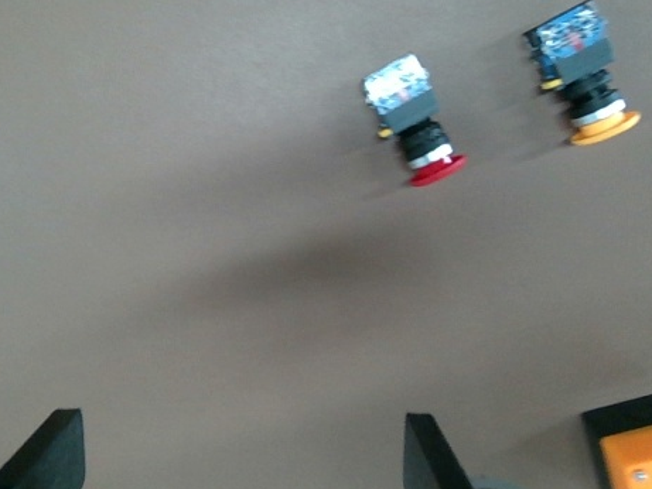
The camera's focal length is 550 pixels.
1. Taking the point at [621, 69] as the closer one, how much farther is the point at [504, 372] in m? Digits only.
0.055
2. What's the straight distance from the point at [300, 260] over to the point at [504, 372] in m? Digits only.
0.171
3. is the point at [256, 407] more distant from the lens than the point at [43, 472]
Yes
